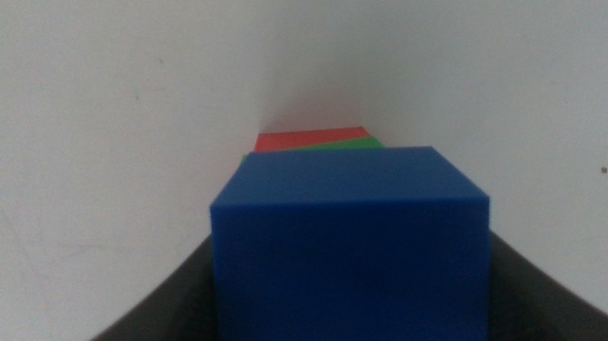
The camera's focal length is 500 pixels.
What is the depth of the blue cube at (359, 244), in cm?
9.9
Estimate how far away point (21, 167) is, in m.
0.224
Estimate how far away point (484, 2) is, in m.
0.240
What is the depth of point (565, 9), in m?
0.246
